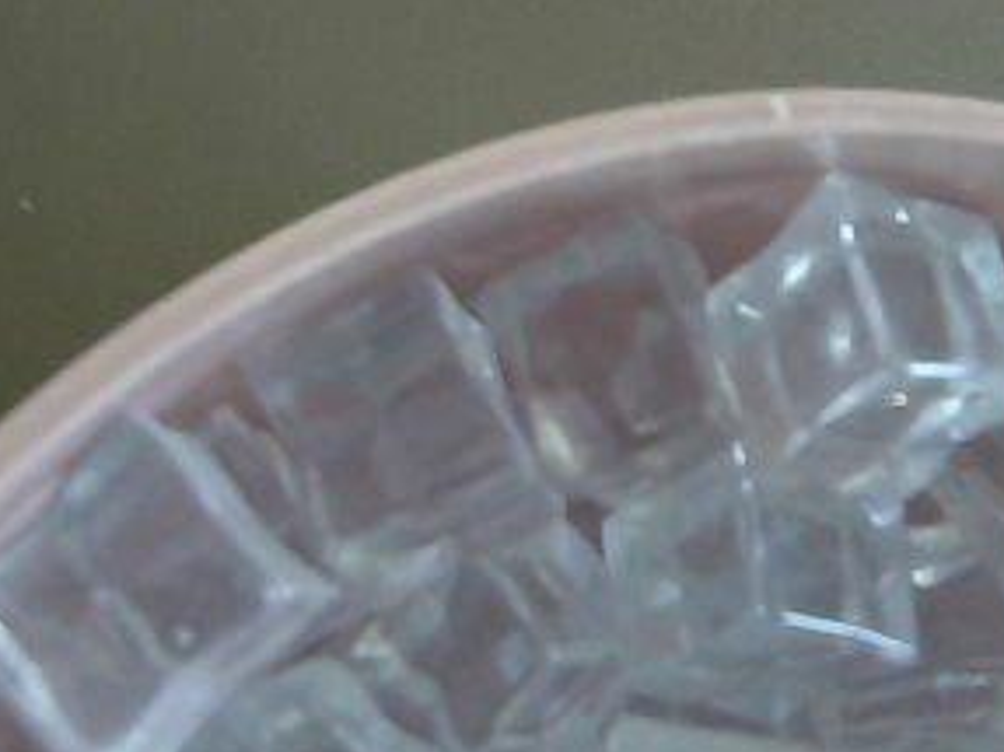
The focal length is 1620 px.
From the viewpoint of this photo, the ice at [876, 348] is 15 cm away.
The physical width of the ice at [876, 348] comes out to 3 cm.
